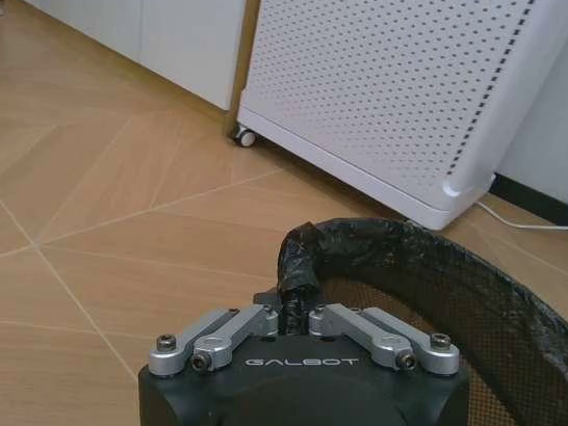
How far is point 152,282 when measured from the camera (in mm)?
595

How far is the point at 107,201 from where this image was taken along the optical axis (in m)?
0.74

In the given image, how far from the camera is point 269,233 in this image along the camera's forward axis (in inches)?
30.21

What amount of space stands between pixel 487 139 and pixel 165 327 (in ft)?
1.94

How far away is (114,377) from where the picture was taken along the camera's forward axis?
46.0 centimetres

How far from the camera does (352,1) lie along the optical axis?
746 mm

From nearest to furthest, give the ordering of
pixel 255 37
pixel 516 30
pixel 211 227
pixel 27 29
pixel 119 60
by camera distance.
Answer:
pixel 516 30
pixel 211 227
pixel 255 37
pixel 119 60
pixel 27 29

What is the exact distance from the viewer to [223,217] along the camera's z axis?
77.5cm

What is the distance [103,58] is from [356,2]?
1.02 m

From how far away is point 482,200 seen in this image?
110.6 cm

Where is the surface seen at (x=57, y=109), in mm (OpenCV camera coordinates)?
(-579, -265, 1015)

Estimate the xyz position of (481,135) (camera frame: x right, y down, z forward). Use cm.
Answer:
(32.8, -12.9, 69.2)

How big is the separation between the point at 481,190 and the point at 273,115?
495 mm

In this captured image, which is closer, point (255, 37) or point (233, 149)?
point (255, 37)

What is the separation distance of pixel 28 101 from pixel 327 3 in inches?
31.09

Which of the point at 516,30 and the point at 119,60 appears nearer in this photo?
the point at 516,30

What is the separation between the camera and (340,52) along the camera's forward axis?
79.1 cm

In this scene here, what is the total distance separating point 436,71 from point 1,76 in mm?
1155

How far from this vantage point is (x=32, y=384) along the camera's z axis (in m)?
0.43

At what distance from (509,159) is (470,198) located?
33.1 cm

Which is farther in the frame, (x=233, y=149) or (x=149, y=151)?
(x=233, y=149)

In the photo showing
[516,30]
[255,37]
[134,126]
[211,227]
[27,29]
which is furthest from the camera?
[27,29]

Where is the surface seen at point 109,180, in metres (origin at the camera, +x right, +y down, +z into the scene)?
(-0.346, -0.065, 0.798)
